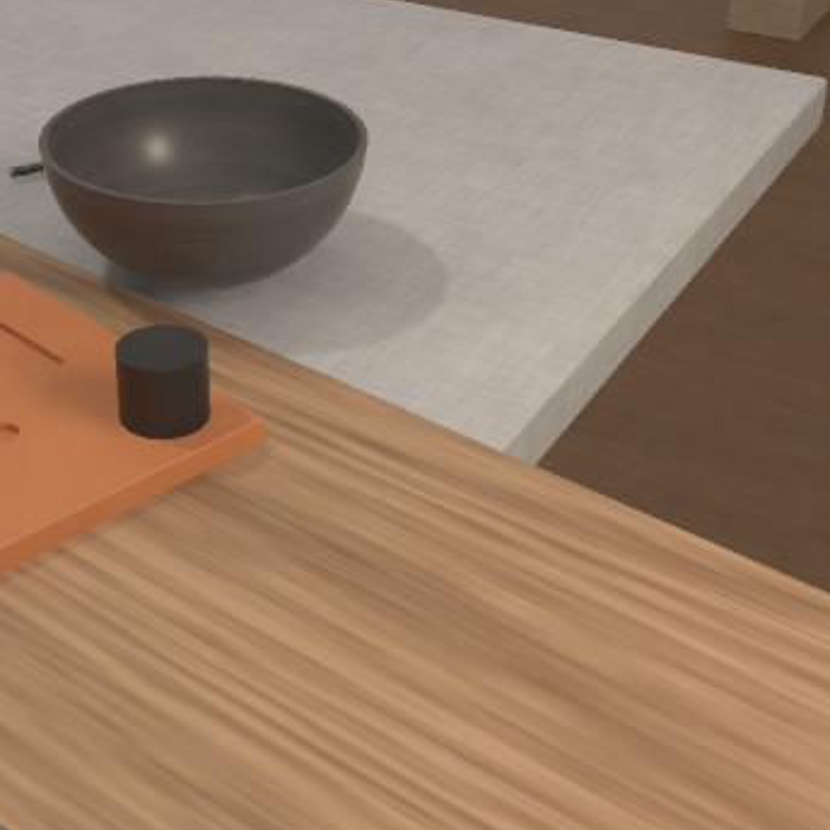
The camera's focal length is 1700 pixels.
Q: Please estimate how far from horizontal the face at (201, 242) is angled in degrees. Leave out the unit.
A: 71
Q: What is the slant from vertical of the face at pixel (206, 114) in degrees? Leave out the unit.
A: 17
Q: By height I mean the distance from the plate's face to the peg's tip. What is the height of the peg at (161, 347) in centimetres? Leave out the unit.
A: 2.6
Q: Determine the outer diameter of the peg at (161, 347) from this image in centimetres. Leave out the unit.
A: 3.1
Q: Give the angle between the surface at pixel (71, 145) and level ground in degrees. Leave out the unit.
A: 75
